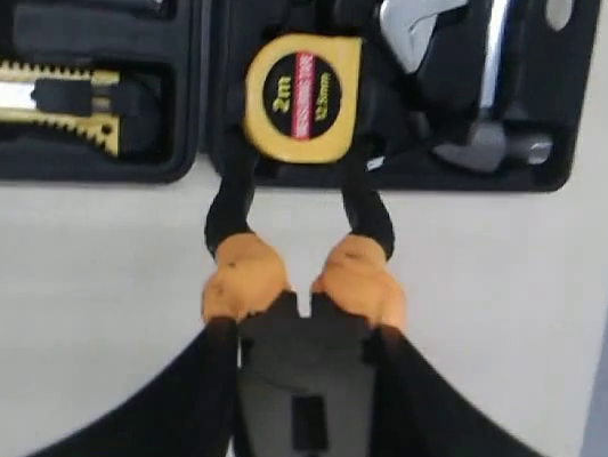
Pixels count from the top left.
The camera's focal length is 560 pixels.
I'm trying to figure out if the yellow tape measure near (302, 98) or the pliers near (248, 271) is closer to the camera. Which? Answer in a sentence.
The pliers sit closer.

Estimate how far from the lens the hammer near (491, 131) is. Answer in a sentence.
It's 31 centimeters away.

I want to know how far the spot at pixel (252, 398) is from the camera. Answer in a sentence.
The spot at pixel (252, 398) sits about 8 centimeters away.

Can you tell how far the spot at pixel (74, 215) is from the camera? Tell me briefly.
Roughly 27 centimeters from the viewpoint.

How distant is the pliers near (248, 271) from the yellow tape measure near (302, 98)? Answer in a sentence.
The distance is about 16 centimeters.

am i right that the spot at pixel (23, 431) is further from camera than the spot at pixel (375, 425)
yes

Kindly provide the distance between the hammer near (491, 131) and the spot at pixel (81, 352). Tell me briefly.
Around 24 centimeters.

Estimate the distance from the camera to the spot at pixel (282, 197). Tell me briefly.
31 centimeters.

